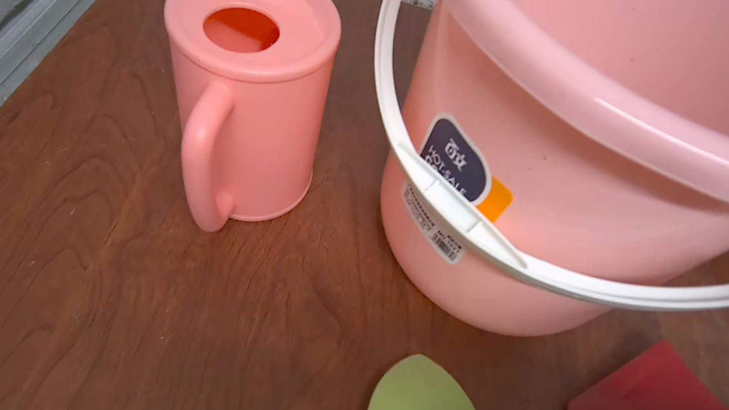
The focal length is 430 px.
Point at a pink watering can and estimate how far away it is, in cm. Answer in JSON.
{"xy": [253, 24], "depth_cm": 24.6}
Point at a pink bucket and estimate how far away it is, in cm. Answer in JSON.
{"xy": [671, 88], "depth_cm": 25.5}
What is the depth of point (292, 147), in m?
0.27
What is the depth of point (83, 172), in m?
0.31
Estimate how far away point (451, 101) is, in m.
0.18
